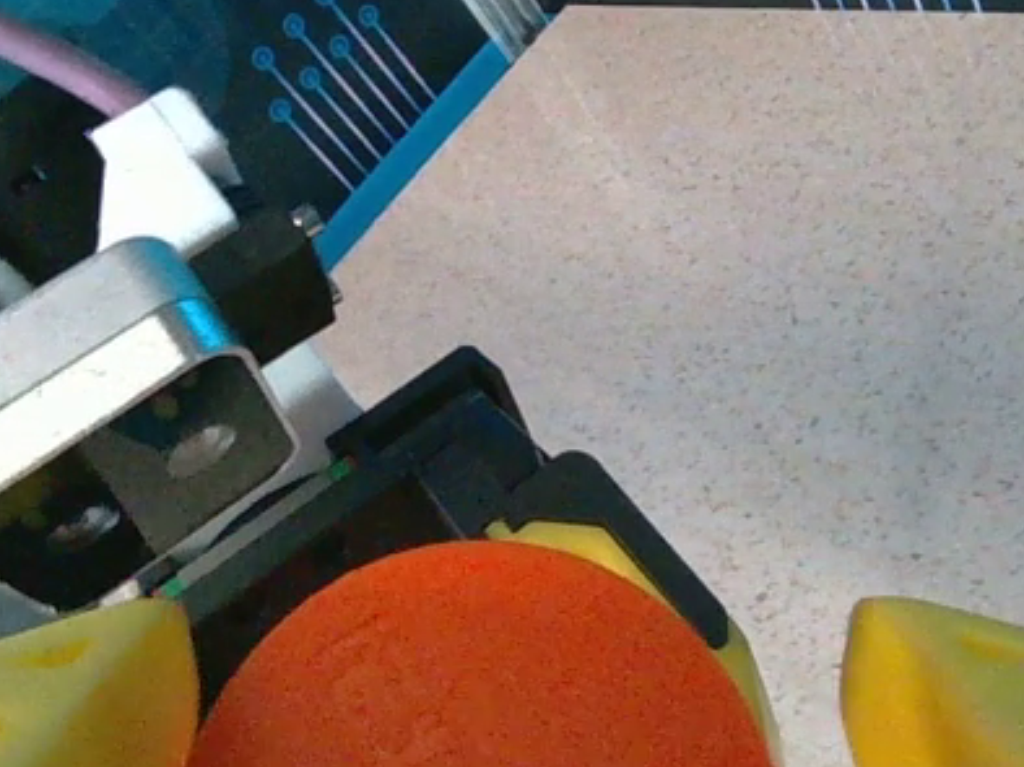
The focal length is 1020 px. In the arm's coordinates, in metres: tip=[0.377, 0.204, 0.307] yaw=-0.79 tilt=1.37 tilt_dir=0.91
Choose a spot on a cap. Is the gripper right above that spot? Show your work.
Cap: at (479, 718)
Going straight down, the gripper lands at: (518, 651)
Error right in the image ≈ 0.000 m
Error up in the image ≈ -0.008 m
Image right, in the arm's axes = (cos(yaw), sin(yaw)) = (cos(-0.79), sin(-0.79)) = (0.704, -0.710)
Image up, in the arm's axes = (-sin(yaw), cos(yaw)) = (0.710, 0.704)
Move = error right × image right + error up × image up = 0.000 × (0.704, -0.710) + (-0.008) × (0.710, 0.704) = (-0.006, -0.006) m
New position = tip + move = (0.377, 0.204) + (-0.006, -0.006) = (0.371, 0.198) m
Distance to move = √((-0.006)² + (-0.006)²) = 0.008 m
Lined up (within 0.02 m)? 0.008 < 0.02, so yes
